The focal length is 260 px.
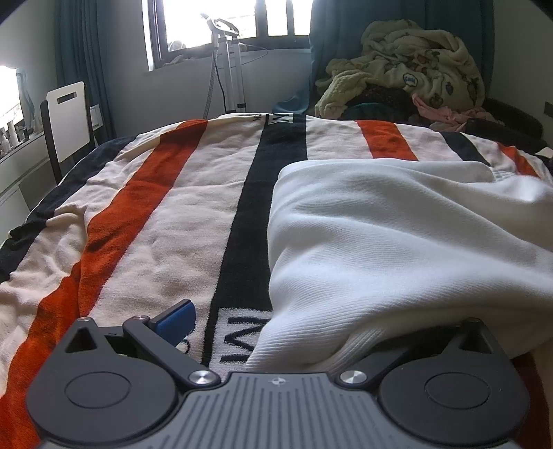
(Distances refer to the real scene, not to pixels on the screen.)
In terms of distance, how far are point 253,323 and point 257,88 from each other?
1574mm

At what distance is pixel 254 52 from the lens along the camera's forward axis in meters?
1.247

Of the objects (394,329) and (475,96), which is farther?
(475,96)

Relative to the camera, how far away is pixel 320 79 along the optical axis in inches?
48.80

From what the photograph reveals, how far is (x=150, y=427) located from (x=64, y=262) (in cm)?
31.4

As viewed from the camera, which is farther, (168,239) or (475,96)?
(475,96)

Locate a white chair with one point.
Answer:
(69, 117)

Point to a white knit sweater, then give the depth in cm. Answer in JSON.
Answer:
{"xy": [397, 241], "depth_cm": 12.0}

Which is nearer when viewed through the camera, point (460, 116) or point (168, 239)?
point (168, 239)

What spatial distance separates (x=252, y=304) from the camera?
0.193 metres

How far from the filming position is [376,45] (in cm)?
107.5

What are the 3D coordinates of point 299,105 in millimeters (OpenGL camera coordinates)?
(102, 745, -1272)

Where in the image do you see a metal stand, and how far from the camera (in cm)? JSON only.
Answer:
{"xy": [227, 69], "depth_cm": 114.6}

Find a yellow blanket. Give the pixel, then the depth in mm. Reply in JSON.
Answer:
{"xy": [408, 69], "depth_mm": 994}

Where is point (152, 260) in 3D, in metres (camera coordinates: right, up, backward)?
(-0.127, -0.019, -0.235)

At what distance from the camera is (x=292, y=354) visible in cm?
9.3

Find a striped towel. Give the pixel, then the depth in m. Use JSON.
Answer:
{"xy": [166, 225], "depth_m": 0.278}

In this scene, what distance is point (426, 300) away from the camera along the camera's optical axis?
82 millimetres

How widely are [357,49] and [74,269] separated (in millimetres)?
1666

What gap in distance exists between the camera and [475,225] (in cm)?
12.3

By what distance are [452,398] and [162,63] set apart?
6.480 feet

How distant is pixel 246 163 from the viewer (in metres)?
0.402
